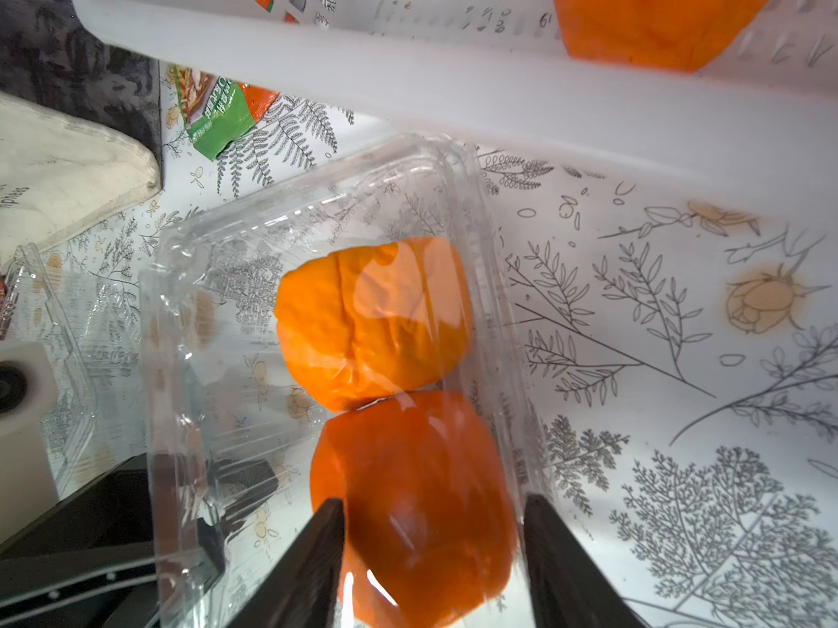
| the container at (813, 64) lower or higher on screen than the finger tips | higher |
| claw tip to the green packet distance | 28.2 centimeters |
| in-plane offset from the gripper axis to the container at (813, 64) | right 12.6 centimeters and up 10.6 centimeters |
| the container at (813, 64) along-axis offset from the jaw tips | 7.7 centimeters |
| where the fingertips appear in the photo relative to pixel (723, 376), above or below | below |
